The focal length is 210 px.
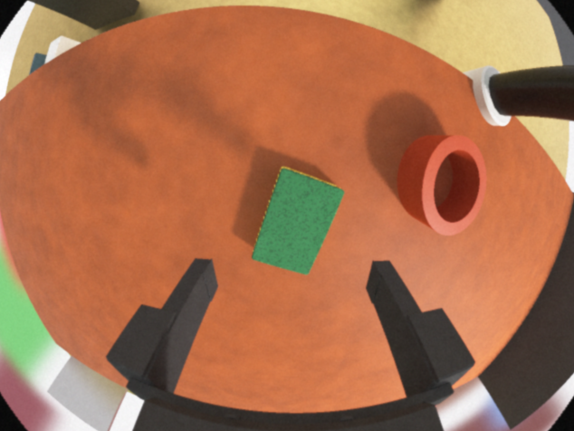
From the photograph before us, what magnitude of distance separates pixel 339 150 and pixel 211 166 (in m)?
0.13

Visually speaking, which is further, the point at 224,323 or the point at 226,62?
the point at 224,323

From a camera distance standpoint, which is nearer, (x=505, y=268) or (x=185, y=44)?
(x=185, y=44)

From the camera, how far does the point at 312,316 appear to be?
26.1 centimetres

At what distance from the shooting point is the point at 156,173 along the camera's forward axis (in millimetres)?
197

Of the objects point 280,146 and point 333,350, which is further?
point 333,350

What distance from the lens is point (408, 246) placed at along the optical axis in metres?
0.23

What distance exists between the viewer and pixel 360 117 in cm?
18.6

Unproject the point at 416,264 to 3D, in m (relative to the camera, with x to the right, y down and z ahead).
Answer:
(0.175, 0.067, 0.242)

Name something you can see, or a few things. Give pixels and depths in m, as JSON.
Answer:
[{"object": "sponge", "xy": [296, 221], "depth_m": 0.192}]

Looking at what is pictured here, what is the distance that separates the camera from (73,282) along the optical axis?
247 millimetres

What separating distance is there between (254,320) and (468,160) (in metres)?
0.33

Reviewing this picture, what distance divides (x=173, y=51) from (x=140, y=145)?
0.368 feet

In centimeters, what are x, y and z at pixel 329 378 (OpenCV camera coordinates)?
(8.2, 31.9, 32.1)

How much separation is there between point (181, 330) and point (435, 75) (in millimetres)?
330

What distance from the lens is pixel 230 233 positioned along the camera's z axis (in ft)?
0.72

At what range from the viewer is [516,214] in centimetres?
22.7

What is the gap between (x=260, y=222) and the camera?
21.7cm
